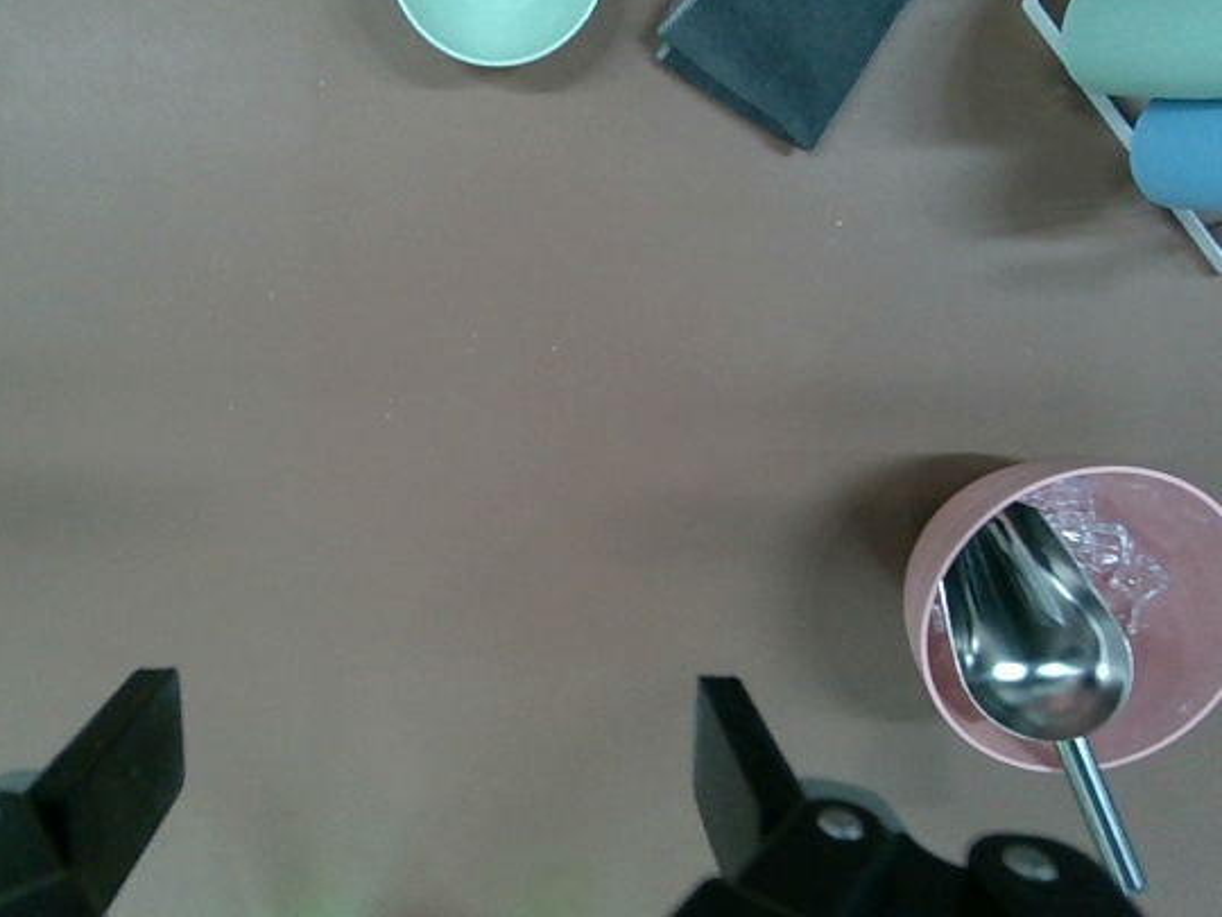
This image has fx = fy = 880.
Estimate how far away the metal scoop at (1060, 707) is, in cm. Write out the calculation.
Real size ≈ 7.8 cm
Edges: (1020, 736), (1130, 660)
Size in pixels = √((1130 − 1020)² + (736 − 660)²) = 134 px
Distance from the camera = focal length × real size / size in pixels = 880 × 7.8 / 134 = 51.2 cm
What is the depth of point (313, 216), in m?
0.548
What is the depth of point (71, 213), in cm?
54.9
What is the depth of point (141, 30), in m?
0.526
